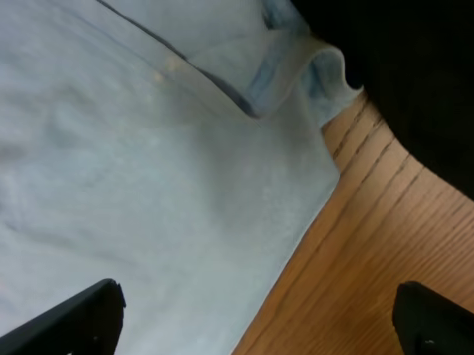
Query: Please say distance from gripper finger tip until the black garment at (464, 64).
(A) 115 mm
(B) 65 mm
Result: A
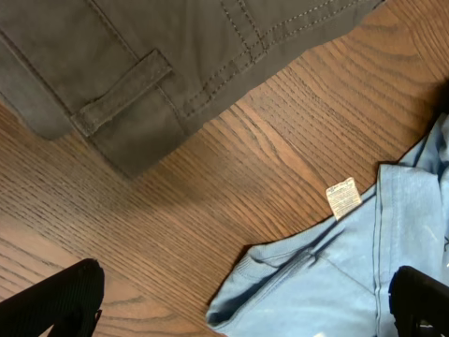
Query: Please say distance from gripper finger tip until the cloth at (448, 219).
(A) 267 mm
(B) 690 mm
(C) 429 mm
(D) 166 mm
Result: A
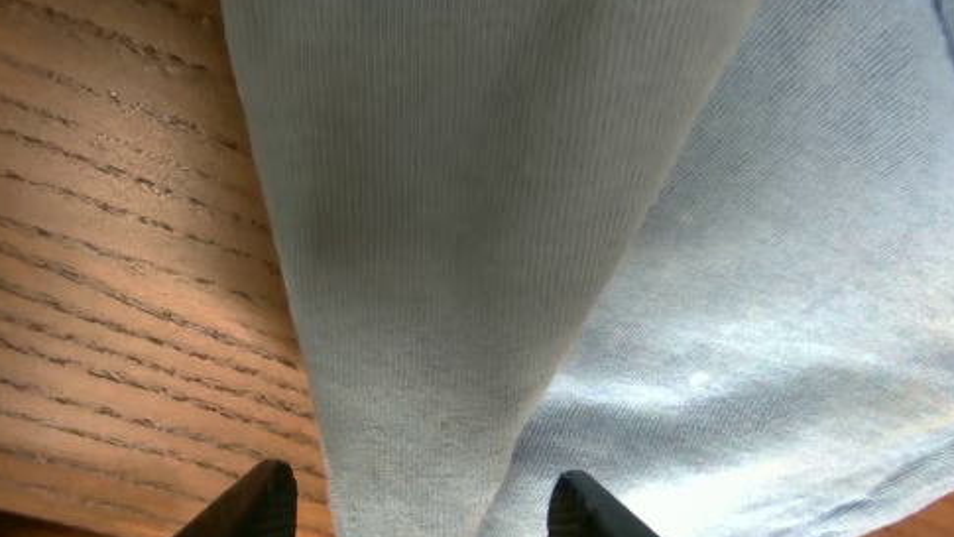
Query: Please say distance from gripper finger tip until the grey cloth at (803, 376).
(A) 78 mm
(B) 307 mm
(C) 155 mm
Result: A
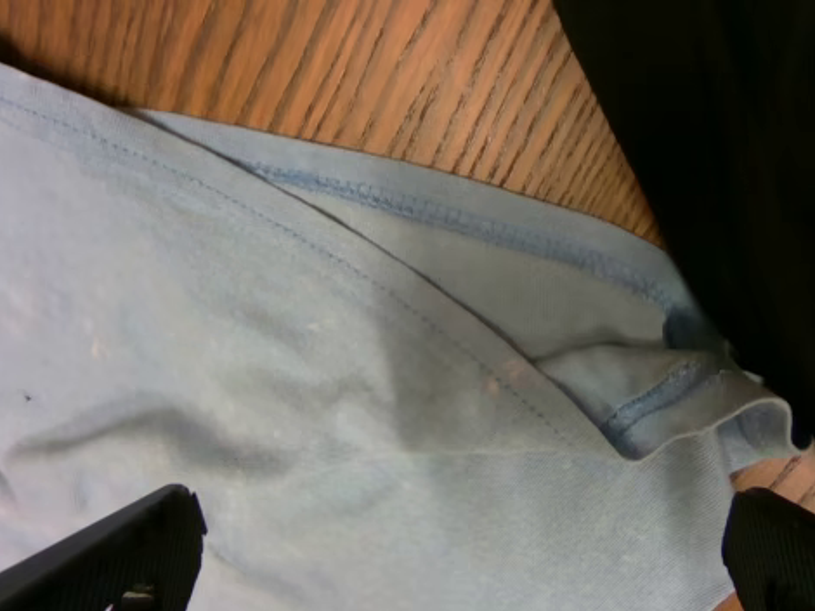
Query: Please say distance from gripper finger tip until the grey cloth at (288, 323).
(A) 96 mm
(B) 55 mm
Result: A
